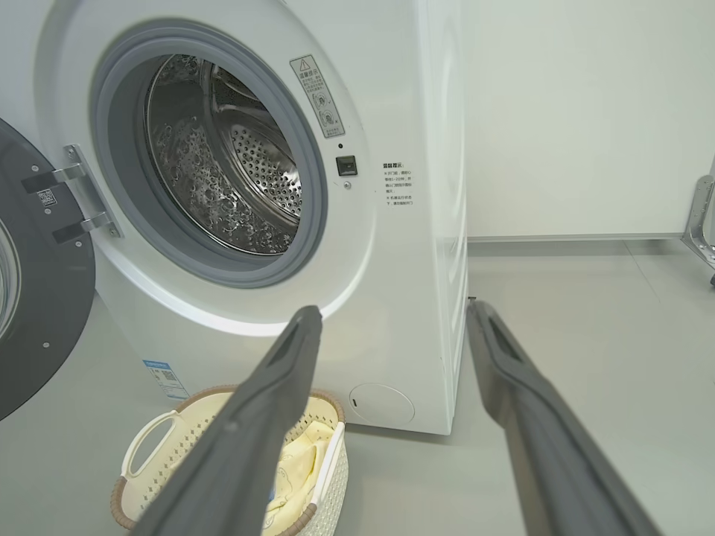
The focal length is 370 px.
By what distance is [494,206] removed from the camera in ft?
3.296

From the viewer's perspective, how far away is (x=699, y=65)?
0.712m

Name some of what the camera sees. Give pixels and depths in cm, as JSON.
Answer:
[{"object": "wheeled white partition", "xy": [590, 120], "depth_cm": 83.2}]

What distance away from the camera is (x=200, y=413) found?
61.0cm

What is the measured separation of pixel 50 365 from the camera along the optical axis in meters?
0.541

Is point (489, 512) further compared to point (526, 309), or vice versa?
point (526, 309)

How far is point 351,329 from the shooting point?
514 mm

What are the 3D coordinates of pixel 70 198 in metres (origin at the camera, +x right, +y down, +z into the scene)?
(-0.386, -0.094, 0.525)

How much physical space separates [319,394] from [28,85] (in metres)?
0.541

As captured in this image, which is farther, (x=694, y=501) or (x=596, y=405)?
(x=596, y=405)

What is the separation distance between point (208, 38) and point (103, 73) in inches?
6.01

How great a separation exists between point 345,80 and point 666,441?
680 mm

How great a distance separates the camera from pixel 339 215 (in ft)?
1.467

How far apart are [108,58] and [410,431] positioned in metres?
0.666

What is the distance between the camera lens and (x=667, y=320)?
28.74 inches

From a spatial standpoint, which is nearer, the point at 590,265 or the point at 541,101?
the point at 541,101

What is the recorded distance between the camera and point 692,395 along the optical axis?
1.864 ft

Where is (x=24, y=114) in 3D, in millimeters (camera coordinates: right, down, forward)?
(-426, -197, 493)
